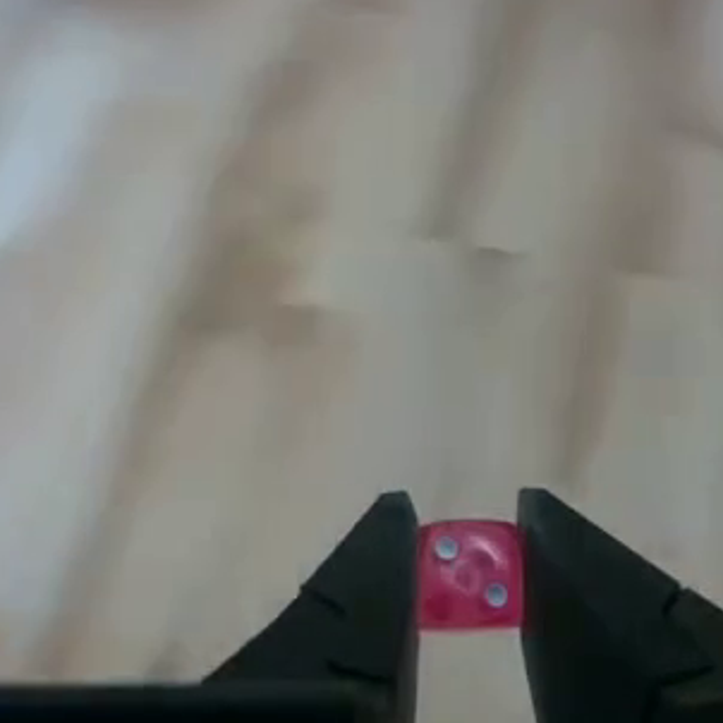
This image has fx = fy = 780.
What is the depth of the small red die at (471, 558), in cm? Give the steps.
Real span ≈ 1.4 cm
Opposite edges: (471, 520), (471, 630)
Apparent span = 630 - 520 = 110 px
Depth = focal length · real span / apparent span = 780 · 1.4 / 110 = 9.9 cm
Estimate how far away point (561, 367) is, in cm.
30.2
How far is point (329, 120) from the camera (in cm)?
36.4
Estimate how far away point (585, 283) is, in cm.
31.6
